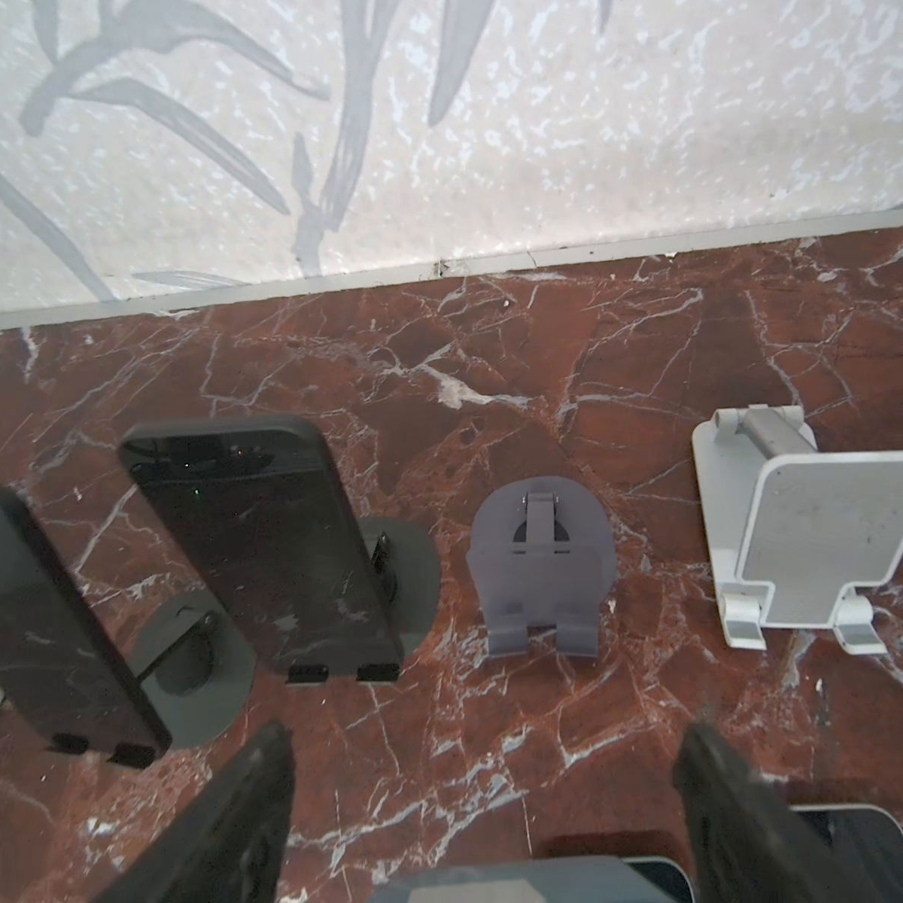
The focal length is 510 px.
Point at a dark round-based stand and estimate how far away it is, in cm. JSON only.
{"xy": [199, 656], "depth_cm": 29.6}
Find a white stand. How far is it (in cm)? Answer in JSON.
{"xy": [810, 518], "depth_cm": 21.5}
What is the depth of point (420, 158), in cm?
36.2
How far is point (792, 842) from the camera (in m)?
0.064
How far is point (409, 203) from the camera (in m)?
0.392
